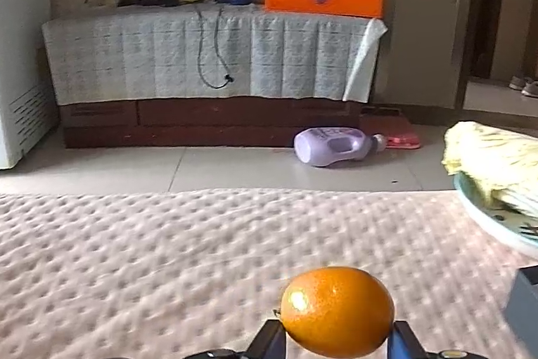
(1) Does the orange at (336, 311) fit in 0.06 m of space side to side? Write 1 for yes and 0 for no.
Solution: 1
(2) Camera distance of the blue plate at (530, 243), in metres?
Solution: 0.356
